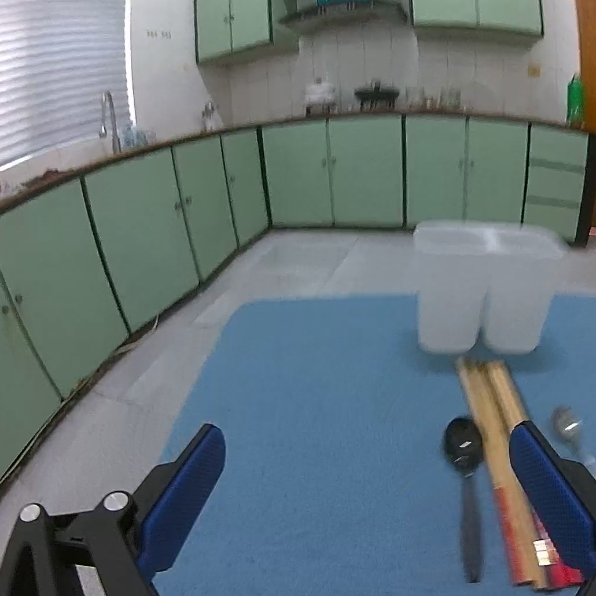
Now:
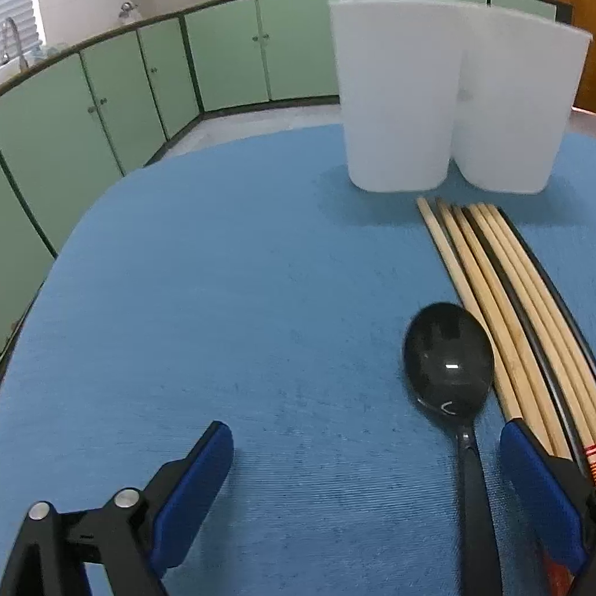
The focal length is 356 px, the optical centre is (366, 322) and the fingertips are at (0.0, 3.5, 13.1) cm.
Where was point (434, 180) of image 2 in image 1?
[468, 345]
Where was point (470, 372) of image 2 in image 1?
[471, 448]
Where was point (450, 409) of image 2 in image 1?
[462, 461]
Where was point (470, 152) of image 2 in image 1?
[490, 327]
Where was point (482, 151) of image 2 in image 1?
[497, 327]
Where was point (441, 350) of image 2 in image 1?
[461, 435]
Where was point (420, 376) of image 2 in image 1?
[448, 448]
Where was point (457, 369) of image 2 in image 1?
[468, 444]
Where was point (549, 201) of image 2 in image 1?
[539, 356]
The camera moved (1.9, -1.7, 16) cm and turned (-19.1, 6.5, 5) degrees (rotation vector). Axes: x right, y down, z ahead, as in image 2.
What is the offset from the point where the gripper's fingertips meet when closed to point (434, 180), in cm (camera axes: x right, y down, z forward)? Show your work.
Same point in image 1: (468, 345)
Lens distortion: too large to triangulate
Depth ≈ 22.0 cm
Right of the camera ≈ 4.5 cm
Down from the camera ≈ -9.5 cm
From the fingertips = (right, down, depth) − fingertips = (4.5, -9.5, 22.0) − (0.0, 3.5, 13.1) = (4.5, -13.0, 8.9) cm
Between the fingers? no
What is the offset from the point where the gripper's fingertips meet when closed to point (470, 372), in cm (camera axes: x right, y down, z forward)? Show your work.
Same point in image 1: (471, 448)
Lens distortion: too large to triangulate
Depth ≈ 12.8 cm
Right of the camera ≈ 3.9 cm
Down from the camera ≈ 1.9 cm
From the fingertips = (right, down, depth) − fingertips = (3.9, 1.9, 12.8) − (0.0, 3.5, 13.1) = (3.9, -1.6, -0.3) cm
Between the fingers? maybe
